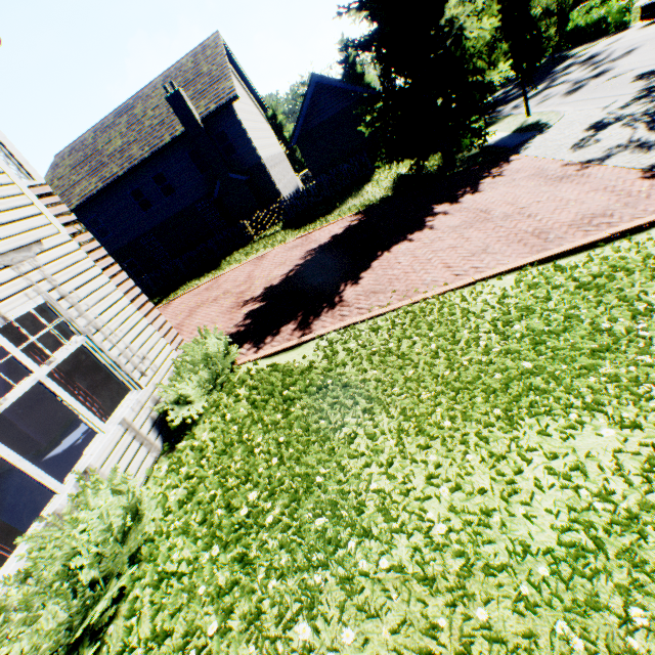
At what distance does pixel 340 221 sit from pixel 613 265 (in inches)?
452

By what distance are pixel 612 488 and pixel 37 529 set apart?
545 centimetres

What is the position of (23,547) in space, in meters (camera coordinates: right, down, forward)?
(-3.21, 2.31, 3.45)

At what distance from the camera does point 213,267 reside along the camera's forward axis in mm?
18734

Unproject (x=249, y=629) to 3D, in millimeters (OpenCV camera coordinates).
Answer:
(-633, 2446, 2648)

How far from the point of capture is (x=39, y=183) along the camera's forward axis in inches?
236

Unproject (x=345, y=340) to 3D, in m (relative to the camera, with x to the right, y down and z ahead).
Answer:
(0.35, 0.25, 6.42)

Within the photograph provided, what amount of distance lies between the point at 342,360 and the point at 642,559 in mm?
4148

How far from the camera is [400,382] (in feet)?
16.4

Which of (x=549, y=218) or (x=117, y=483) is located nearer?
(x=117, y=483)

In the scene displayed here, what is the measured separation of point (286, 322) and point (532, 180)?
8924 mm

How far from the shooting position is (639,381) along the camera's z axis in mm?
3547

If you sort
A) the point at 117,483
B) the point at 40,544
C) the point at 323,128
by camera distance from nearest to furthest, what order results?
the point at 40,544, the point at 117,483, the point at 323,128

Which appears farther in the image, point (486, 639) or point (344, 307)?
point (344, 307)

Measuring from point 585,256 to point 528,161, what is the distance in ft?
26.9

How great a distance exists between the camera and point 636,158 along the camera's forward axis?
8.55 meters

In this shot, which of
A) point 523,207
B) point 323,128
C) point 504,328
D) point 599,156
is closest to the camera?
point 504,328

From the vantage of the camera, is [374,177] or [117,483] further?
[374,177]

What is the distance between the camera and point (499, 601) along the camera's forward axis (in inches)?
99.0

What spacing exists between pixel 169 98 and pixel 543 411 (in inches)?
927

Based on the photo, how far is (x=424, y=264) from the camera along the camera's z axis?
813cm

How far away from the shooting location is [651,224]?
6.05 meters

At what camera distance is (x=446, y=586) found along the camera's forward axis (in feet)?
8.70
